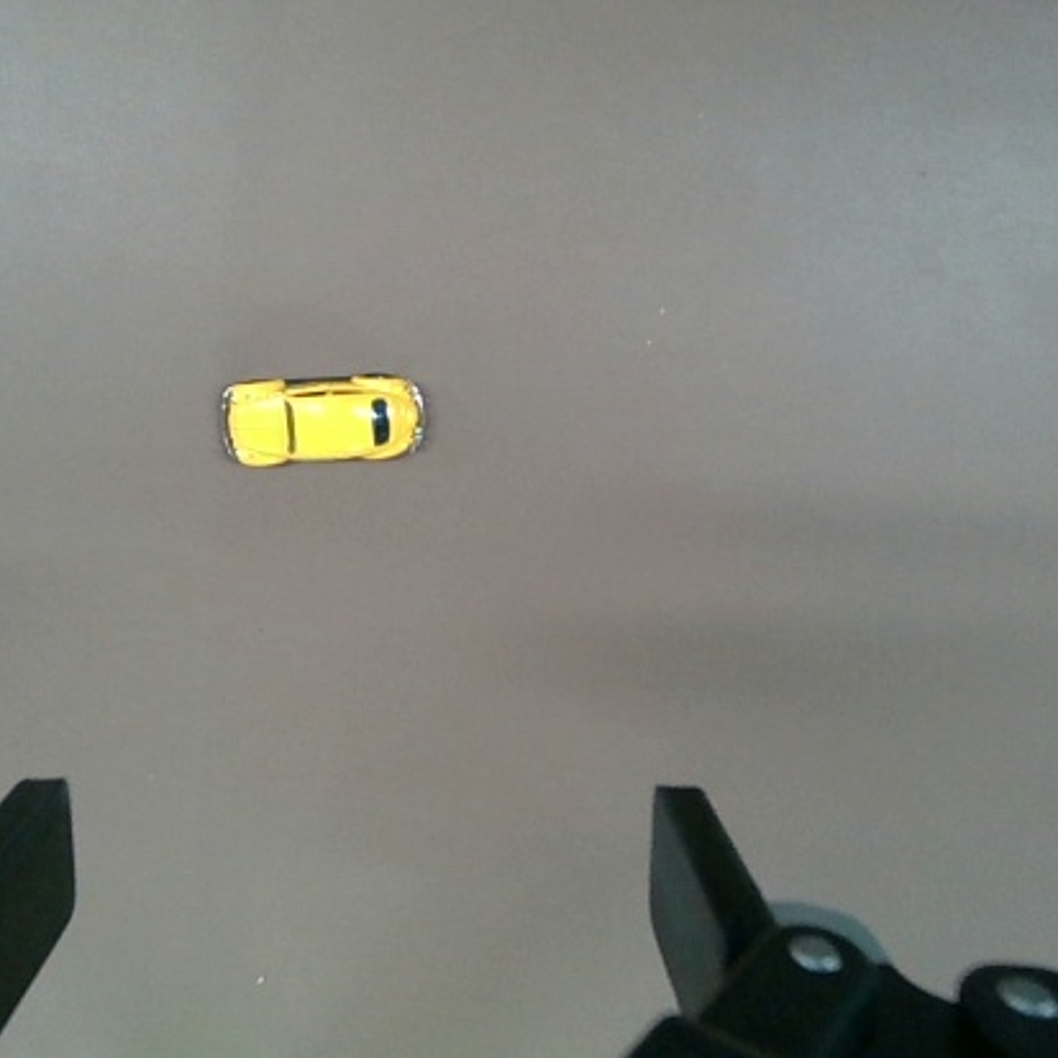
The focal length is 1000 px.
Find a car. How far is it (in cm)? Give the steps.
Position in the image: (326, 421)
Edges: (225, 425), (424, 416)
Apparent span = √((424 − 225)² + (425 − 416)²) = 199 px
Physical span ≈ 11.0 cm
Distance from the camera = focal length × physical span / apparent span = 1000 × 11.0 / 199 = 55.3 cm
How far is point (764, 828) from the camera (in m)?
0.61
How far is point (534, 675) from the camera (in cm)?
59.4
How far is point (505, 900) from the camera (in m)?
0.62
